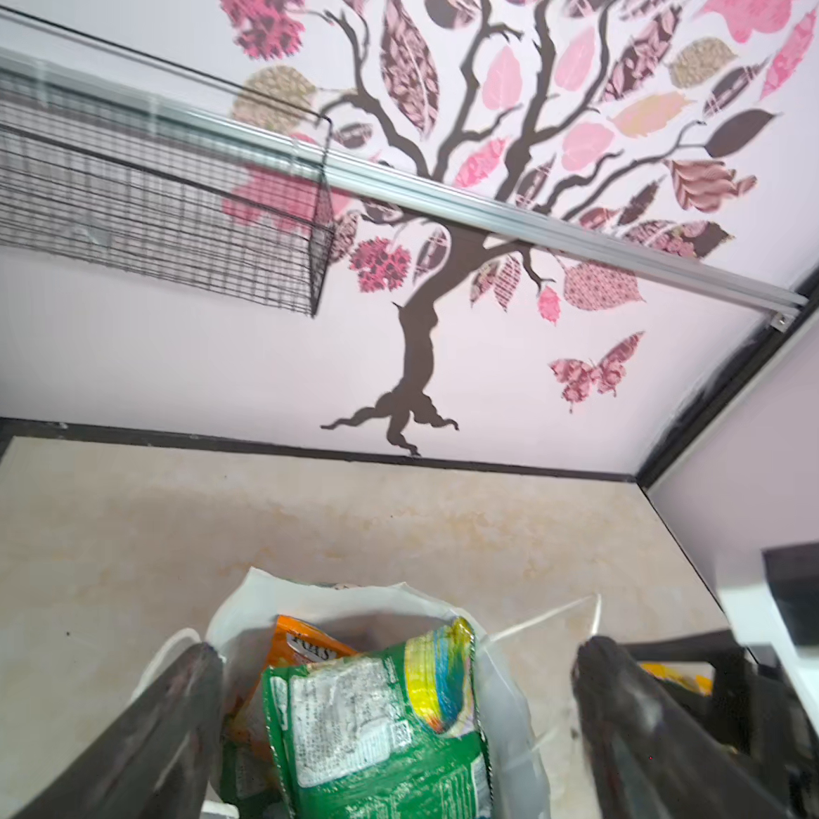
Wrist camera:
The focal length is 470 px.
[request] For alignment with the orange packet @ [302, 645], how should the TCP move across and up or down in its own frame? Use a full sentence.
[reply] It's 69 mm to the left and 225 mm down in the gripper's frame.
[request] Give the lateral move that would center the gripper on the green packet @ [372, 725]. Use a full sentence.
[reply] The side-to-side move that centers the gripper on the green packet @ [372, 725] is 13 mm to the left.
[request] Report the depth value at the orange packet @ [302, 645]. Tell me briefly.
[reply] The orange packet @ [302, 645] is at a depth of 355 mm.
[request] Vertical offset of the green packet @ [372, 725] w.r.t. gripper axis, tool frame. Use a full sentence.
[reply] In end-effector coordinates, the vertical delta from the gripper's pointing axis to the green packet @ [372, 725] is 217 mm down.
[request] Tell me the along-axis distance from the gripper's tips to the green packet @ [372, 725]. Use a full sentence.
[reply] The green packet @ [372, 725] lies ahead of the gripper tips, along the gripper axis, by 120 mm.
